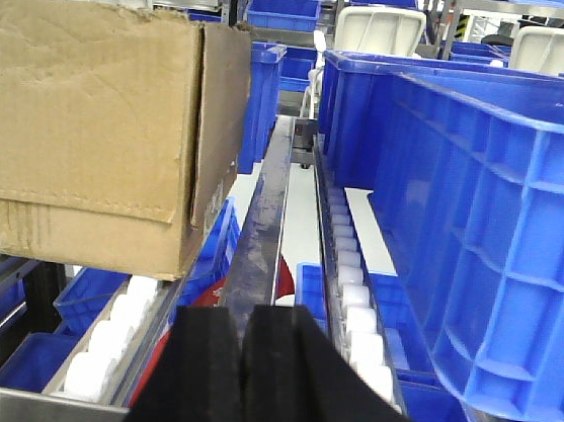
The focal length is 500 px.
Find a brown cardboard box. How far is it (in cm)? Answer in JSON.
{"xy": [79, 125], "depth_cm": 36.0}
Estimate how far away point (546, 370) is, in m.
0.27
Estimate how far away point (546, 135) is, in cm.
23.8
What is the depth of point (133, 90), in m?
0.35
